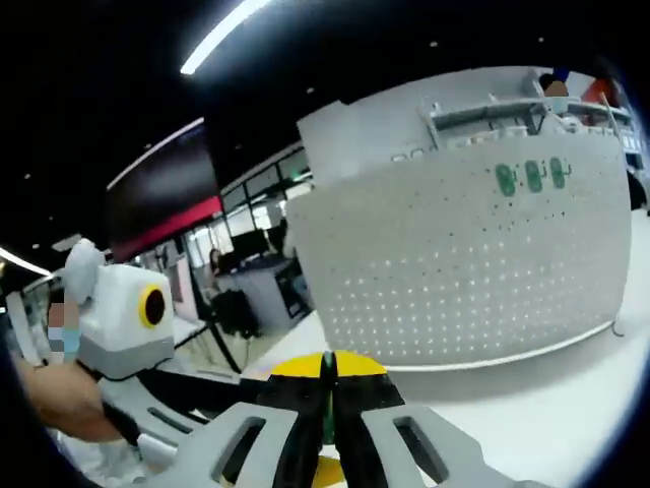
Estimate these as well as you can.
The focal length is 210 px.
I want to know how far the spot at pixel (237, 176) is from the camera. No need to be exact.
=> 4.3 m
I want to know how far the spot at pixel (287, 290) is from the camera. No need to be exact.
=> 2.5 m
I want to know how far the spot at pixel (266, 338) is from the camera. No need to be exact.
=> 2.4 m
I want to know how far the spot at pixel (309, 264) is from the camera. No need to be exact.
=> 0.4 m
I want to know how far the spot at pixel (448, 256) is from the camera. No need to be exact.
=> 0.3 m
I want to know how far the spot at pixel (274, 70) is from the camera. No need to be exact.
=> 1.6 m
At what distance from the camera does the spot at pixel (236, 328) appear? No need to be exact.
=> 2.4 m
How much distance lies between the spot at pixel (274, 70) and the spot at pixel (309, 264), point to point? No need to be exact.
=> 2.3 m
